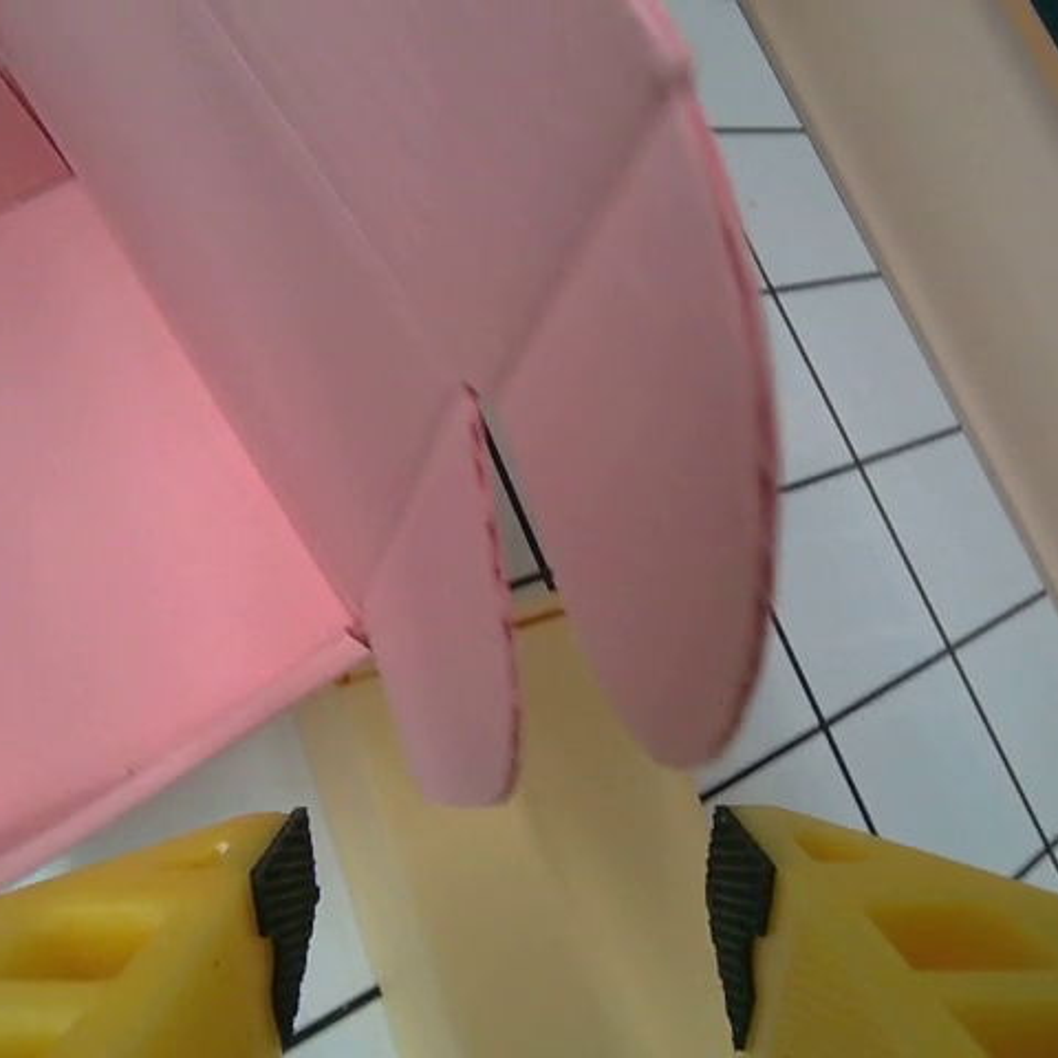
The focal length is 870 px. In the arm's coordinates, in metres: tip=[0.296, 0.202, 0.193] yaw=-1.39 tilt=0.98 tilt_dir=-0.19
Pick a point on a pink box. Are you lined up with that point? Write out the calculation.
Pink box: pixel (137, 402)
Where the gripper would land, going straight down: (201, 905)
Gap right in the picture ≈ -0.041 m
Gap up in the picture ≈ 0.118 m
Picture right, in the arm's axes = (cos(yaw), sin(yaw)) = (cos(-1.39), sin(-1.39)) = (0.180, -0.984)
Picture up, in the arm's axes = (-sin(yaw), cos(yaw)) = (0.984, 0.180)
Move = gap right * picture right + gap up * picture up = -0.041 * (0.180, -0.984) + 0.118 * (0.984, 0.180) = (0.109, 0.062) m
Goal = tip + move = (0.296, 0.202) + (0.109, 0.062) = (0.405, 0.264) m
Length of the move = sqrt(0.109^2 + 0.062^2) = 0.125 m
Lined up (within 0.02 m)? 0.125 >= 0.02, so no
